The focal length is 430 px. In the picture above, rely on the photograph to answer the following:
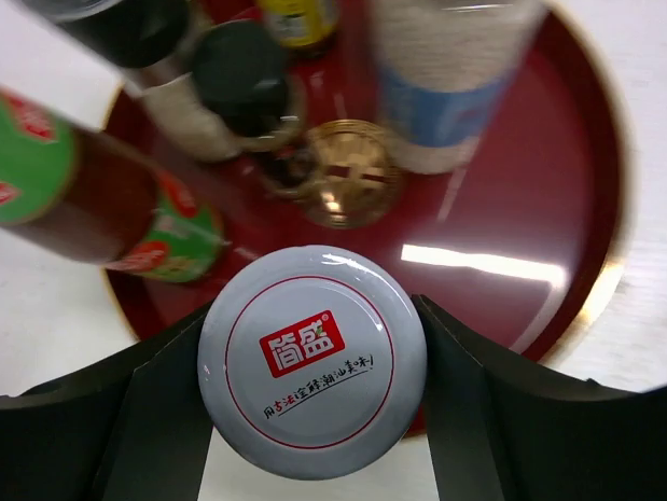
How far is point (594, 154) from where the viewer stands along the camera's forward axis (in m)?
0.23

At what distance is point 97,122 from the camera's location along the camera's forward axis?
29.3 centimetres

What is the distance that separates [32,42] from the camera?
1.035 ft

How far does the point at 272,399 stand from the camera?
4.03 inches

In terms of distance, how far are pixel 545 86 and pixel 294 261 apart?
0.22 m

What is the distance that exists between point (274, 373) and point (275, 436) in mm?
15

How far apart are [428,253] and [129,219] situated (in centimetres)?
15.6

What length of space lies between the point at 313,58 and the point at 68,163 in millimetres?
185

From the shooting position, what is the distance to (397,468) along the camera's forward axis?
0.739ft

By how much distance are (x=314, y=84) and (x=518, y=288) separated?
0.582 feet

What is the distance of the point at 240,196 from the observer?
0.27 metres

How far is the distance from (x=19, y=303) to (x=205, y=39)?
22.0cm

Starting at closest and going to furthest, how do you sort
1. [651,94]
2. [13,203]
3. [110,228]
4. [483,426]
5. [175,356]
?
[483,426] → [175,356] → [13,203] → [110,228] → [651,94]

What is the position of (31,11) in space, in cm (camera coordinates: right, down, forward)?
(-10.7, -8.5, 14.9)

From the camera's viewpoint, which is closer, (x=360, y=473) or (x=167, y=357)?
(x=167, y=357)

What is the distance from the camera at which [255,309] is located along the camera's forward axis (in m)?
0.11

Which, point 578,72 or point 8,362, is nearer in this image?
point 578,72

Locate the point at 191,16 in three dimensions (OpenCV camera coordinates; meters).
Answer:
(-0.060, -0.099, 0.178)

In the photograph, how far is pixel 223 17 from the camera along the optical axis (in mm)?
288

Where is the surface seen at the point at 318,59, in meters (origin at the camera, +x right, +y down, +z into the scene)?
(-0.010, -0.125, 0.277)

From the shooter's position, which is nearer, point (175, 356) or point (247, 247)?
point (175, 356)

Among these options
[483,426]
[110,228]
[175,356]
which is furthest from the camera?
[110,228]

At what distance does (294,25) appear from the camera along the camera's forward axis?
24.4cm
